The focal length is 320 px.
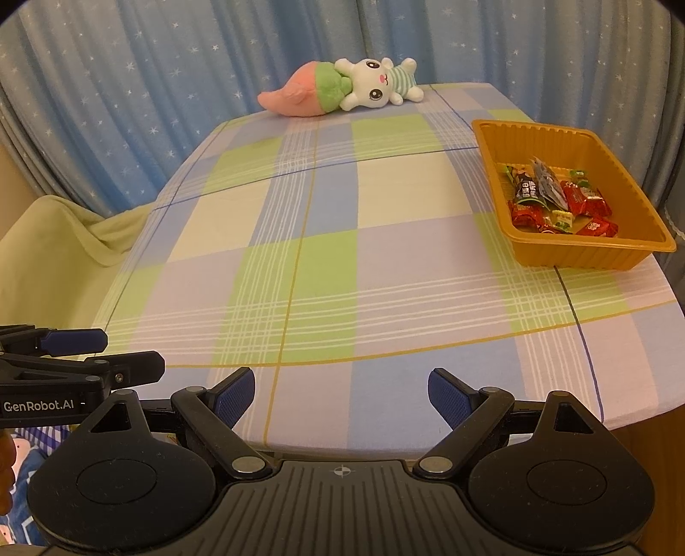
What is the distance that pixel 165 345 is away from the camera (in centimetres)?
34.0

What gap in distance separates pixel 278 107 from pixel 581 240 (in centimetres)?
70.1

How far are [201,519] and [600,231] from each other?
1.306 feet

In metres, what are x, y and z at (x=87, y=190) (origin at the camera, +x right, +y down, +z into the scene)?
(-1.099, -0.460, 1.013)

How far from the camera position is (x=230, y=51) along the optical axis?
2.254 feet

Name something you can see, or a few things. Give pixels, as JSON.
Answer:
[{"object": "orange tray", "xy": [634, 252]}]

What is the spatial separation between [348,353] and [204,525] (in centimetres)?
25.2

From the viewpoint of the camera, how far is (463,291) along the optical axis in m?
0.30

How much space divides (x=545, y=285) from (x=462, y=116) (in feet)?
1.44

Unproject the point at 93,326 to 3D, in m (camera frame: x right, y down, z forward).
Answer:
(-0.391, 0.046, 0.398)

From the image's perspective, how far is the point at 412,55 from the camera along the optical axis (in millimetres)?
724

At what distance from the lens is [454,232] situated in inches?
13.90

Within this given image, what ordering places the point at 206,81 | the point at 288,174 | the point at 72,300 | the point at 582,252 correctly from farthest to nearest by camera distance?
1. the point at 72,300
2. the point at 206,81
3. the point at 288,174
4. the point at 582,252

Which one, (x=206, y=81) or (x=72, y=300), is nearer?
(x=206, y=81)

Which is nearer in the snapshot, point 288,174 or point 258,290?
point 258,290

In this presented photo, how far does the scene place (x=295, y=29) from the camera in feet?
2.25

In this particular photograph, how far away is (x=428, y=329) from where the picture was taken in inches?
11.22

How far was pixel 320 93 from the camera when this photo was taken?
0.59 meters
